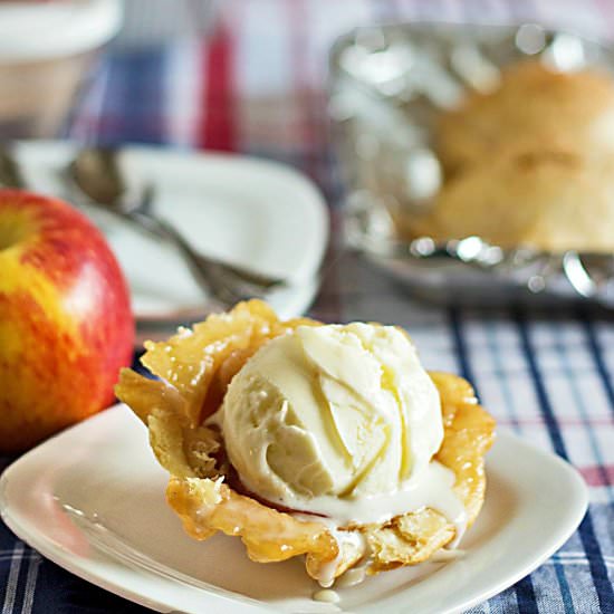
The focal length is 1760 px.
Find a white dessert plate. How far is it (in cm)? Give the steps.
Location: (207, 219)
Endpoints: (26, 179), (323, 252)
Apparent size = sqrt((323 - 26)^2 + (252 - 179)^2) = 306 px
Real size ≈ 12.0 cm
Distance = focal length * real size / apparent size = 1760 * 12.0 / 306 = 69.0 cm
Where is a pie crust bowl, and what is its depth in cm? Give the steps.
Location: (217, 481)
Endpoints: (116, 387), (468, 525)
Apparent size = sqrt((468 - 116)^2 + (525 - 387)^2) = 378 px
Real size ≈ 10.2 cm
Distance = focal length * real size / apparent size = 1760 * 10.2 / 378 = 47.5 cm
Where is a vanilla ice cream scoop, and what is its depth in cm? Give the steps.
Location: (332, 414)
Endpoints: (224, 437), (437, 394)
Apparent size = sqrt((437 - 224)^2 + (437 - 394)^2) = 217 px
Real size ≈ 5.8 cm
Distance = focal length * real size / apparent size = 1760 * 5.8 / 217 = 47.0 cm
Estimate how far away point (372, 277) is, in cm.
67.3
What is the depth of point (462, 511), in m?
0.47
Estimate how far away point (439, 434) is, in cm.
48.3
